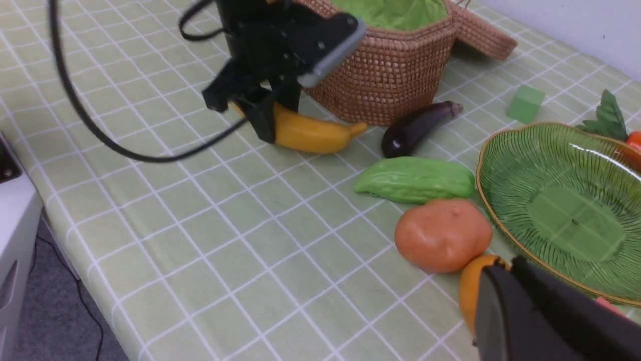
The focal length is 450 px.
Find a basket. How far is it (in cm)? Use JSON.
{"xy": [381, 84], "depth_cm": 53.0}
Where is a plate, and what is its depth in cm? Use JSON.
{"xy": [559, 178], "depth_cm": 55.3}
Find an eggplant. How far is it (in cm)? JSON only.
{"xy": [403, 136], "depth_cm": 52.1}
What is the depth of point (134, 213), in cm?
44.5
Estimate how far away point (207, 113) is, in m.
0.561
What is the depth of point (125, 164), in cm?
48.7
